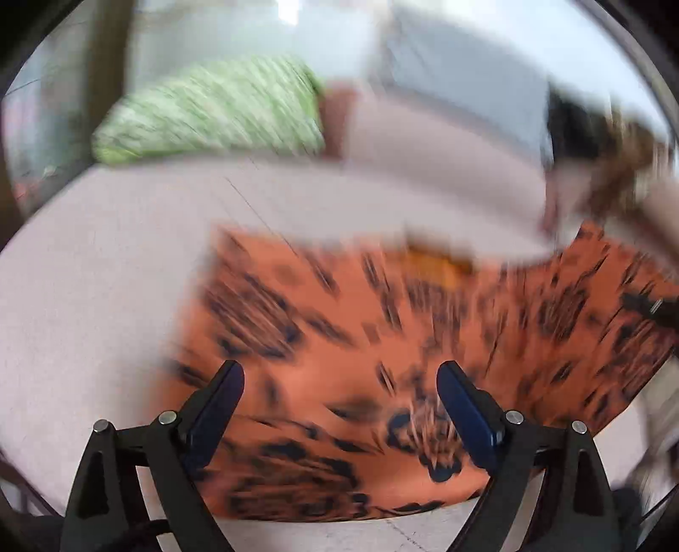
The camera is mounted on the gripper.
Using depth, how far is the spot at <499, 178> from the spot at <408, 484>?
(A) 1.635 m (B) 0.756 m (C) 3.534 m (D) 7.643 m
(B)
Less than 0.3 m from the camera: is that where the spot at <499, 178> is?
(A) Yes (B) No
(B)
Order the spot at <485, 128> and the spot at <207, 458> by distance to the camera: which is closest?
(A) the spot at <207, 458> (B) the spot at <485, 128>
(A)
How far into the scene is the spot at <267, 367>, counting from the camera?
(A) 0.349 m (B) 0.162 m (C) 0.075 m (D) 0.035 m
(B)
